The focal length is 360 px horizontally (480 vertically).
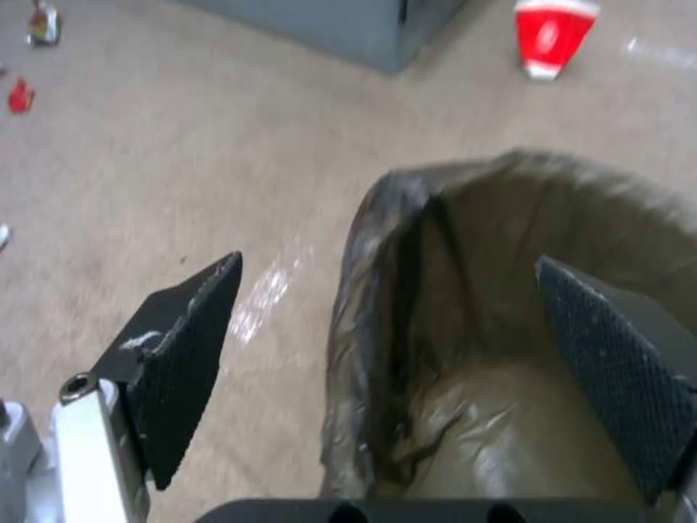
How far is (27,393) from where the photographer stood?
1.426 ft

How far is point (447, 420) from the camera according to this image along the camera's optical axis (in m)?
0.354

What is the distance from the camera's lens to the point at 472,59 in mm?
811

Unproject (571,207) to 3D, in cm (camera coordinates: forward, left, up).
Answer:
(23.4, -14.8, 2.9)

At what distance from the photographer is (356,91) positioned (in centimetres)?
76.2

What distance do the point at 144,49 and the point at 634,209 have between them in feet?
3.505

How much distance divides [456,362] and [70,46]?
115.8cm

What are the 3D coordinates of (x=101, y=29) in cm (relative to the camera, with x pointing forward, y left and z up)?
(98.9, 69.2, 49.9)

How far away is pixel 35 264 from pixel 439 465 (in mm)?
624

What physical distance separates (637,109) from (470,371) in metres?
0.633

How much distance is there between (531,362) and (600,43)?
31.29 inches

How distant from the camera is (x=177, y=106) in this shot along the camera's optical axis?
764 mm

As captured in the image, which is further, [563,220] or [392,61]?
[392,61]

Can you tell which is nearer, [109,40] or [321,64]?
[321,64]

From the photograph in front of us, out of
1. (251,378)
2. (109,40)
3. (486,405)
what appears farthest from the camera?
(109,40)

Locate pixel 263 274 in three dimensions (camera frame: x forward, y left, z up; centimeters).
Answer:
(51.8, 12.2, -0.9)

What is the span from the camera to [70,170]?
0.667m

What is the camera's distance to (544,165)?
0.751 feet

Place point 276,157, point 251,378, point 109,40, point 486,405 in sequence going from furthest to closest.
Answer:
point 109,40, point 276,157, point 251,378, point 486,405

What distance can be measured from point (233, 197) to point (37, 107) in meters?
0.562

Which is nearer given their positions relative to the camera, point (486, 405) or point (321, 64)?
point (486, 405)

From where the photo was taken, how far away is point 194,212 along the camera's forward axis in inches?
23.25

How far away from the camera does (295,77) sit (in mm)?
803
